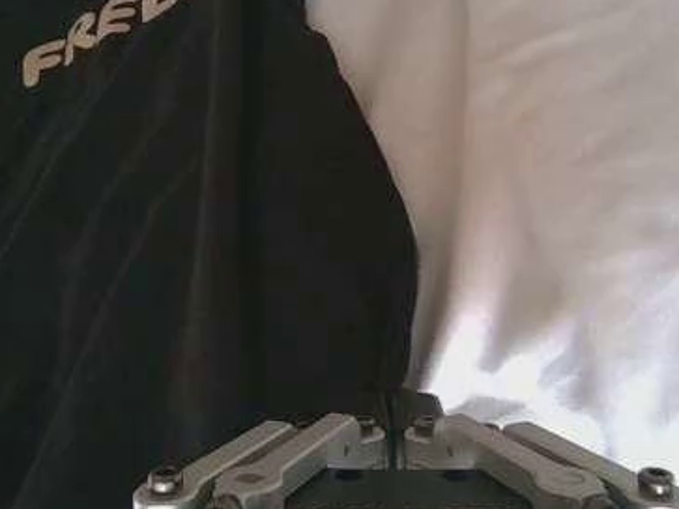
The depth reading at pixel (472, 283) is 24 cm.
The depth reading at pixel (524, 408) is 21 cm.
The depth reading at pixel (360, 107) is 32 cm.
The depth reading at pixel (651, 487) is 12 cm.
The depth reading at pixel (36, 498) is 26 cm.
